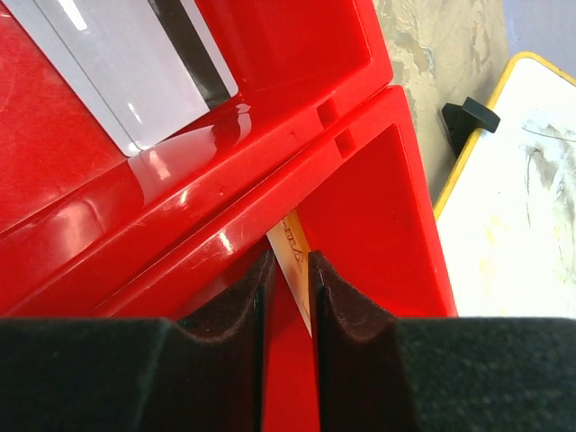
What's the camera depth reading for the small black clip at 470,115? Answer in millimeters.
255
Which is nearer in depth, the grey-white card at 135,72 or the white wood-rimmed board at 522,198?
grey-white card
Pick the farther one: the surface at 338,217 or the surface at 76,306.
surface at 338,217
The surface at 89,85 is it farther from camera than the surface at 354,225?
no
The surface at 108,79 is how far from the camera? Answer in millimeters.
127
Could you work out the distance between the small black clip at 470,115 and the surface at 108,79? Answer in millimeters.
235
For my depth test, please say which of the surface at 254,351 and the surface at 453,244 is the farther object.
surface at 453,244
